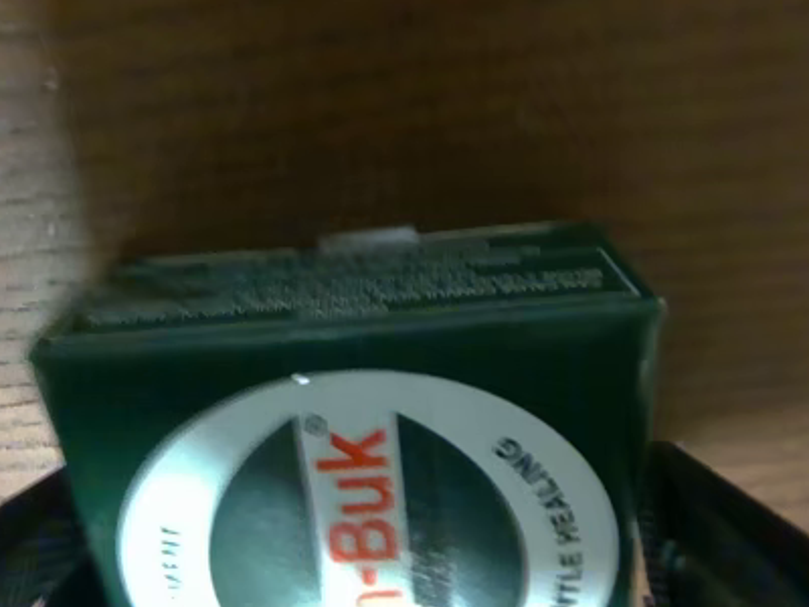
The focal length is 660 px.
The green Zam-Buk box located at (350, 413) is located 3.7 centimetres from the end effector's fingertips.
